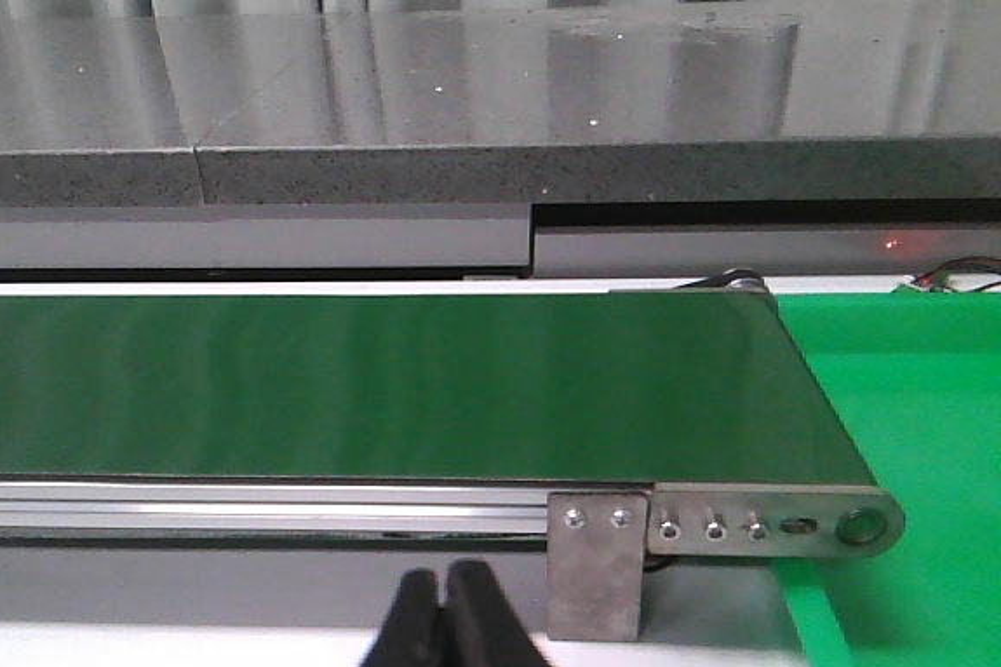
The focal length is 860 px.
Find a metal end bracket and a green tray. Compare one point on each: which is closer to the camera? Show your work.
Metal end bracket: at (601, 561), depth ≈ 30.1 cm
Green tray: at (906, 575), depth ≈ 34.0 cm
Compare the depths: 30.1 < 34.0
Closer: metal end bracket
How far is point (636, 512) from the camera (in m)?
0.289
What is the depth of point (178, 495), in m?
0.302
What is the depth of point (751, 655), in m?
0.314
